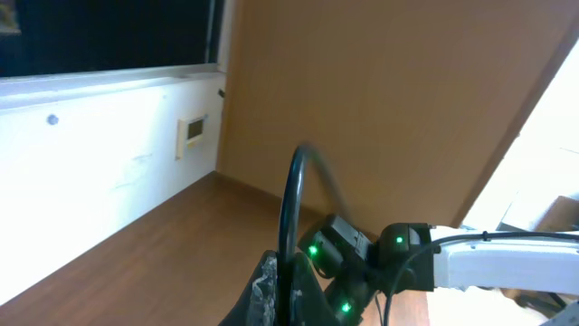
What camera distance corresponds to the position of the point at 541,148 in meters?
2.07

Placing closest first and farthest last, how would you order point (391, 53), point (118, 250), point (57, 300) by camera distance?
point (57, 300)
point (118, 250)
point (391, 53)

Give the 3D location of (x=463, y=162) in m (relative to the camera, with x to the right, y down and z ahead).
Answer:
(0.486, -0.004, 0.821)

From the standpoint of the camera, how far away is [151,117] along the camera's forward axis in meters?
0.74

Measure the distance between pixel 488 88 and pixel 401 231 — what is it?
22.87 inches

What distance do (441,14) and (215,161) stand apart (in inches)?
34.26

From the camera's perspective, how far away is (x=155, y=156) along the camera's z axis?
800mm

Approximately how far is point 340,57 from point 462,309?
179.5 cm

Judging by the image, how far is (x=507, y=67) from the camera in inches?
28.22

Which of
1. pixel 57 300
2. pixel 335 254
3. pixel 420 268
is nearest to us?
pixel 420 268

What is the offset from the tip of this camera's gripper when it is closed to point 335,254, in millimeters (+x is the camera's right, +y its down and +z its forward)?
(60, 86, 296)

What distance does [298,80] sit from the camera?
0.91 meters

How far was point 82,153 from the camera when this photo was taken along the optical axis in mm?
586

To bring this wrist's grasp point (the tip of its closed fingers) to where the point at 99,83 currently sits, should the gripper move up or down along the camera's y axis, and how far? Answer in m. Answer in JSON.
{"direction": "up", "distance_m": 0.195}

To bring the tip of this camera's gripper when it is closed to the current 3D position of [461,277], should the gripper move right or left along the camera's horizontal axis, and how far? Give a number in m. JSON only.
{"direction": "right", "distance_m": 0.202}

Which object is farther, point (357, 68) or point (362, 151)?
point (362, 151)

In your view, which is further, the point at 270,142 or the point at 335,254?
the point at 270,142

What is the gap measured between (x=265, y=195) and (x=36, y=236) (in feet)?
2.17

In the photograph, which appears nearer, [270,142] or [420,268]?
[420,268]

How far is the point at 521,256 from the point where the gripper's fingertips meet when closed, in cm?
34.3

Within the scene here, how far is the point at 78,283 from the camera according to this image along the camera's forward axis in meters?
0.61

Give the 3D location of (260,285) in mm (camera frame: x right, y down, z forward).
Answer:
(-7, 29, 70)

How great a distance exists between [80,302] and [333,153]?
2.425ft

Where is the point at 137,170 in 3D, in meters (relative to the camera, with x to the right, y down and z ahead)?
(-0.394, 0.018, 0.750)

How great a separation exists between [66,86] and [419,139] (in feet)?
2.77

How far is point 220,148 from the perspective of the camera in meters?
1.12

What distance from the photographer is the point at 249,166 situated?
43.25 inches
